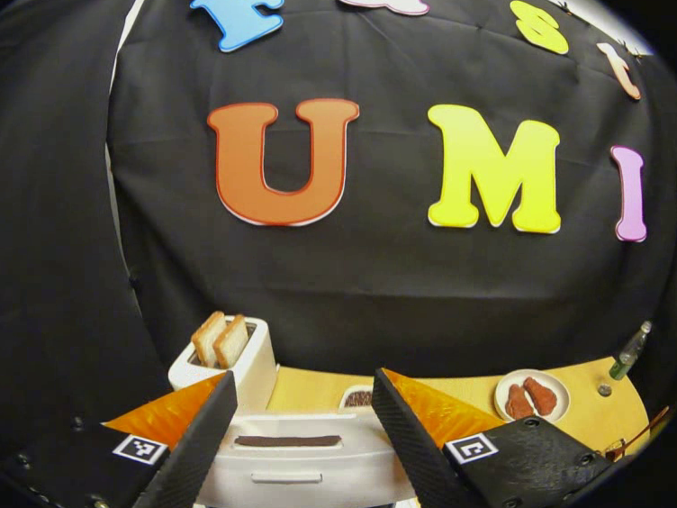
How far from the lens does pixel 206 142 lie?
0.555m

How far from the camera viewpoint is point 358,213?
592mm

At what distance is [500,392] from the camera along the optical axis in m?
0.476

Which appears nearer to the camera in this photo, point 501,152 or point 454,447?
point 454,447

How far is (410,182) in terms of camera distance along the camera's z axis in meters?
0.572

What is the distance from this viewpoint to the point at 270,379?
0.504 metres

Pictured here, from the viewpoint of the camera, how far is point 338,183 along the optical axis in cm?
57.8

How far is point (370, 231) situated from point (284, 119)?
0.331 meters

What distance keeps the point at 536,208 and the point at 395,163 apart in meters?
0.363

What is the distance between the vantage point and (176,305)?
26.67 inches

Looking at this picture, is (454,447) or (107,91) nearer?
(454,447)

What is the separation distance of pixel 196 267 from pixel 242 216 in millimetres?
188

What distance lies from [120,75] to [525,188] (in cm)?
110.9

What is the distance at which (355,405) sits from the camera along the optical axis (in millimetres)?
482

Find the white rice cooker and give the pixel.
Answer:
[297,478]

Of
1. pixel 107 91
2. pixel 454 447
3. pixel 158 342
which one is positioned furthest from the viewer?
pixel 158 342

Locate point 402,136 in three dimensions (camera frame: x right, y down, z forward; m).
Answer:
(0.139, -0.278, 0.547)

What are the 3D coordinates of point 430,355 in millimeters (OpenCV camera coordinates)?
(241, 292, 671)
